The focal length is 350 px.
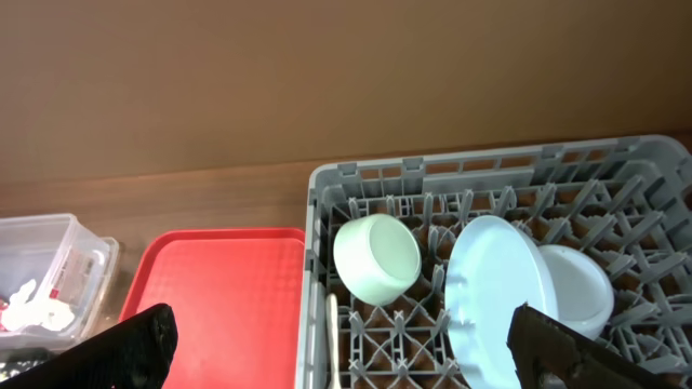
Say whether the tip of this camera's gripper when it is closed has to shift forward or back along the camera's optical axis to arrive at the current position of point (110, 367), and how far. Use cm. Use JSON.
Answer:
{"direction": "back", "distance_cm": 2.6}

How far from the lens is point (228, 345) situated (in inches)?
19.52

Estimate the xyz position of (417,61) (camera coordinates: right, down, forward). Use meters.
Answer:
(0.106, -0.187, 0.492)

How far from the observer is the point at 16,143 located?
0.647 metres

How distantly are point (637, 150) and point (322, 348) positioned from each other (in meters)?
0.501

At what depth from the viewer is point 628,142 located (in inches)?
18.41

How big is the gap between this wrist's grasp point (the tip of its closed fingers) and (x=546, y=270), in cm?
26.4

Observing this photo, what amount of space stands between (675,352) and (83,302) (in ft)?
2.612

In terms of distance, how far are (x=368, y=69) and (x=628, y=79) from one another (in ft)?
1.256

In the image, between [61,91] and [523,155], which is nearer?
[523,155]

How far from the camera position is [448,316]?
1.297 feet

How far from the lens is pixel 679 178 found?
0.442 metres

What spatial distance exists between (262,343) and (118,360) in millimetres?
459

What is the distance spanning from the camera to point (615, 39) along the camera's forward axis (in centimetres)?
46.0

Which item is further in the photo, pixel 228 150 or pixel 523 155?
pixel 228 150

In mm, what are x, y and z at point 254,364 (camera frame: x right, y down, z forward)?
(-120, 233, 476)

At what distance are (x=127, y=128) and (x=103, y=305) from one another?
30.0cm

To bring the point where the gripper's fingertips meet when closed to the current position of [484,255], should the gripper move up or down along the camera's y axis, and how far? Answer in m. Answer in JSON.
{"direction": "down", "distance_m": 0.037}

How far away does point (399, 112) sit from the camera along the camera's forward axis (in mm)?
571

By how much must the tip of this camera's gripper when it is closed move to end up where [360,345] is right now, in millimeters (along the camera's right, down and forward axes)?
(24, 162, 359)

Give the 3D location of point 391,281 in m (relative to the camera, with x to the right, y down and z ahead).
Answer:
(0.057, 0.102, 0.407)

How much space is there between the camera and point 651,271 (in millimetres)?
426

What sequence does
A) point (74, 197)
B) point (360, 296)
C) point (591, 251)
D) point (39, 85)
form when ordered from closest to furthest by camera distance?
point (360, 296)
point (591, 251)
point (39, 85)
point (74, 197)

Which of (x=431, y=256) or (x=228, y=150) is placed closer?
(x=431, y=256)

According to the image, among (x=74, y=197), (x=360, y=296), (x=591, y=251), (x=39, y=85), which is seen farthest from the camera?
(x=74, y=197)

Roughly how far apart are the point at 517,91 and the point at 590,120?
15.4 centimetres

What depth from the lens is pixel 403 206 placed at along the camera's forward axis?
1.837 ft
